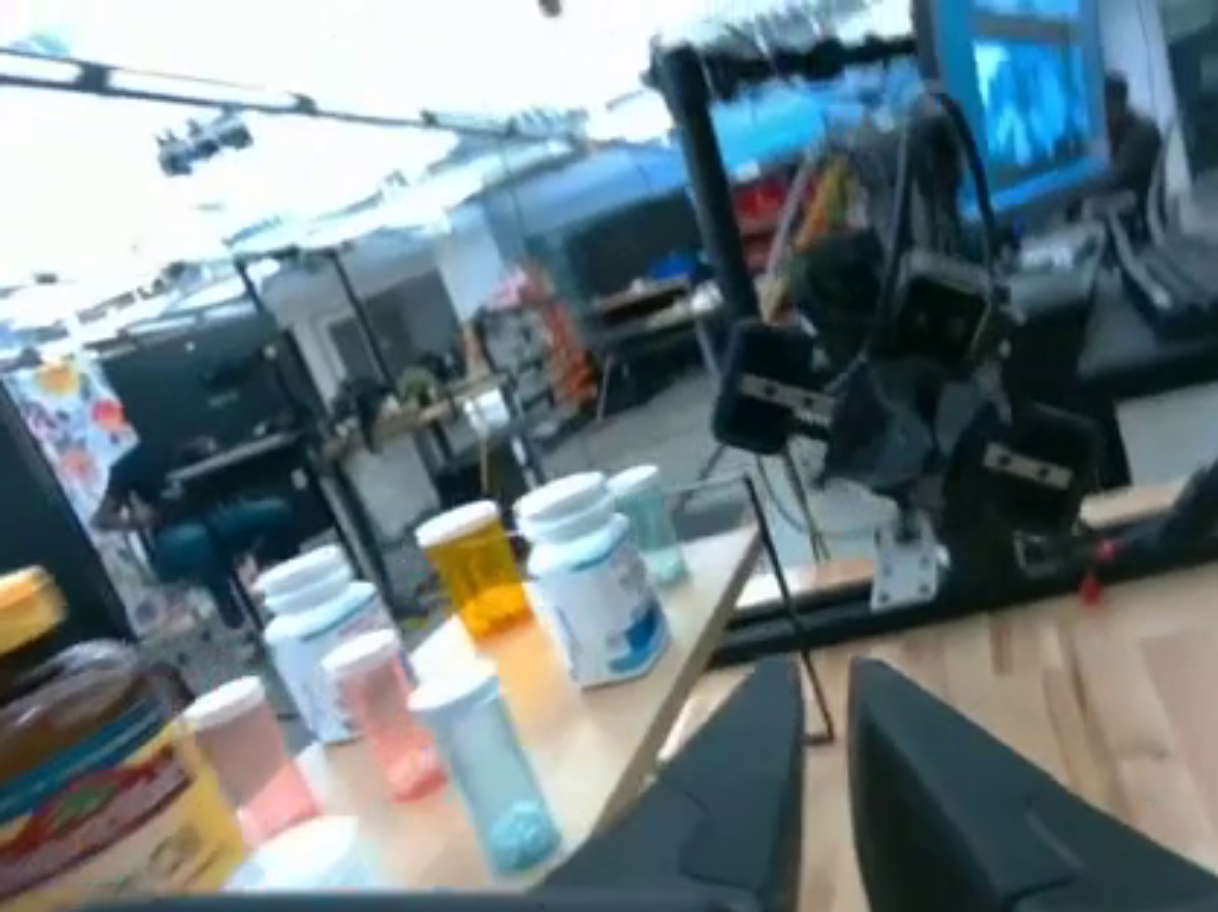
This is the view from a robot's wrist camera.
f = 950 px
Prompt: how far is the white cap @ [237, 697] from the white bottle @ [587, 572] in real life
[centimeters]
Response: 13.8 cm

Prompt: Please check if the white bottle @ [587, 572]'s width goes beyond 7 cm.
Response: no

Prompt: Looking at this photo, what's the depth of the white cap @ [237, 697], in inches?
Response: 13.8 in

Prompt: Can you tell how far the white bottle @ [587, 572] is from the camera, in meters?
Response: 0.382 m

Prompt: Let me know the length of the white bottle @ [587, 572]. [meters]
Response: 0.087 m

